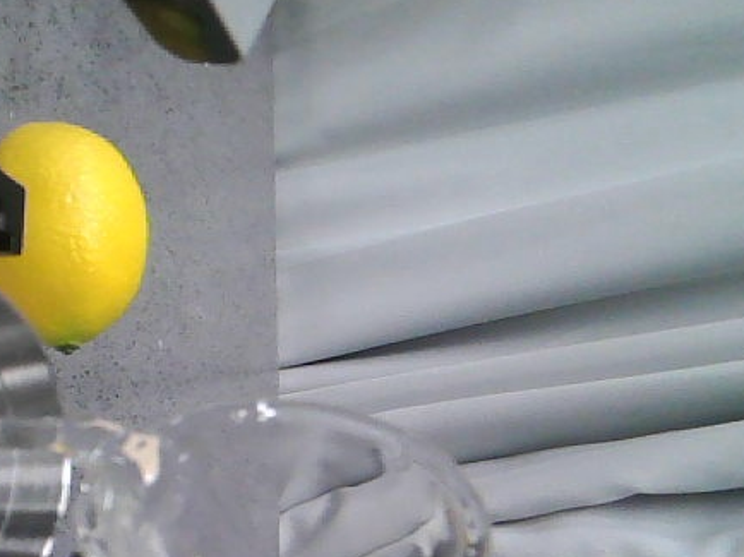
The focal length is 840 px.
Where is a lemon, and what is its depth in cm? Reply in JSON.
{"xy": [76, 273], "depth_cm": 29.8}
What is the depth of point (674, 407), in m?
0.56
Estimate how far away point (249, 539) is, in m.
0.12
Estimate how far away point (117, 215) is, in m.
0.31
